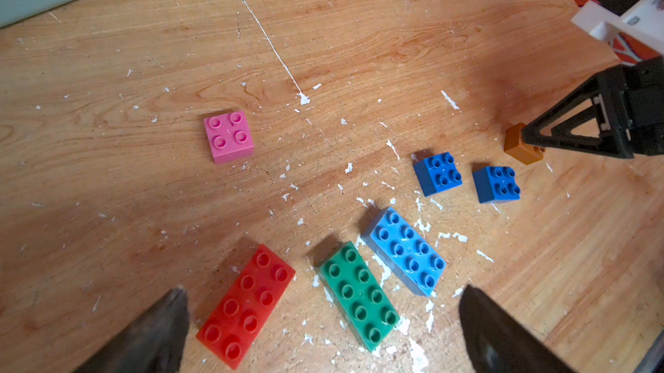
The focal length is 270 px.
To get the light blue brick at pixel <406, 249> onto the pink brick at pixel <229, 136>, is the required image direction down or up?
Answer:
Up
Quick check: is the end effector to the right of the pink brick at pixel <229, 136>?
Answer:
Yes
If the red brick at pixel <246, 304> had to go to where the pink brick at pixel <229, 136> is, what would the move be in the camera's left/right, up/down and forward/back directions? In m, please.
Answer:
0.023 metres left, 0.105 metres up, 0.036 metres forward
